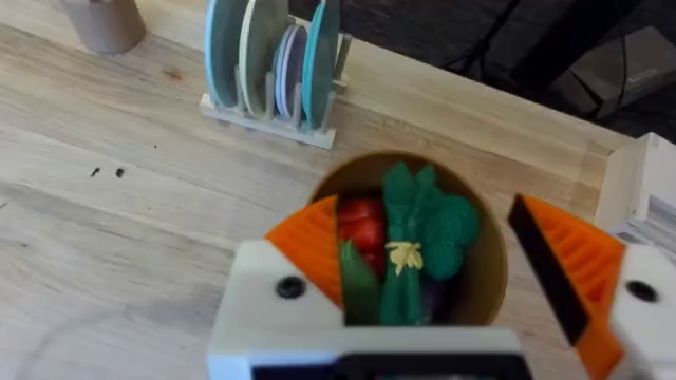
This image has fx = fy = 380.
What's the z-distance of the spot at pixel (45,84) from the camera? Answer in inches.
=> 13.6 inches
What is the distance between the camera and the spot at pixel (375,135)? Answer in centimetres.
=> 39.0 centimetres
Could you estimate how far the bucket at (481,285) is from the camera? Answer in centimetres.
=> 26.4 centimetres
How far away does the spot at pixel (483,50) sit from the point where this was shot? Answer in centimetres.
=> 142.6 centimetres
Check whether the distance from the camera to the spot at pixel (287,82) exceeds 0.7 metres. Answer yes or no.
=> no
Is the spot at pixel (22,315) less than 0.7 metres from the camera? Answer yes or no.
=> yes
